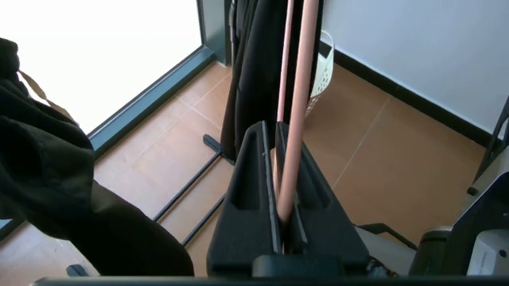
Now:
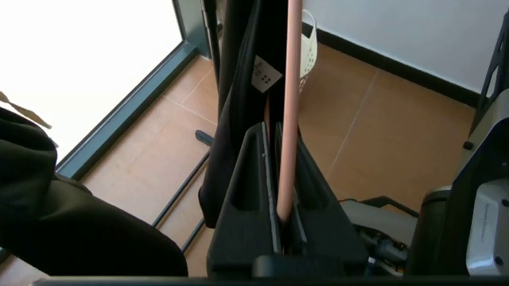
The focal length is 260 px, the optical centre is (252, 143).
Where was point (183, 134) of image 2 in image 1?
[191, 136]
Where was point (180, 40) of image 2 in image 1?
[200, 44]
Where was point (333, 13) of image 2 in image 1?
[352, 36]
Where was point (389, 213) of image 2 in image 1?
[386, 240]
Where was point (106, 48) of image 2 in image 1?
[128, 44]
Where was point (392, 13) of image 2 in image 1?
[410, 43]
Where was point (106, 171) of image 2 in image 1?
[112, 163]
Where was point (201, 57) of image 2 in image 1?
[218, 63]
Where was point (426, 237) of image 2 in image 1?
[422, 274]
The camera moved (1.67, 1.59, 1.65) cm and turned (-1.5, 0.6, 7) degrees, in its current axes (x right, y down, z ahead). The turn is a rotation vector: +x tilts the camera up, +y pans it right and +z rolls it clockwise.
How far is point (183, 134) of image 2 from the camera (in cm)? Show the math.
Same point in image 1: (191, 136)
Lens distortion: small
With the camera's turn undone = (191, 136) rotated by (1.5, -0.6, -7) degrees = (187, 137)
Disparity in x = 187 − 183 = 4 px, too small to triangulate
Depth by eye ≈ 126.4 cm
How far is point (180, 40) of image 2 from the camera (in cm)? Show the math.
Same point in image 1: (200, 44)
Lens distortion: small
With the camera's turn undone = (200, 44) rotated by (1.5, -0.6, -7) degrees = (184, 43)
Disparity in x = 184 − 180 = 4 px, too small to triangulate
Depth by eye ≈ 146.0 cm
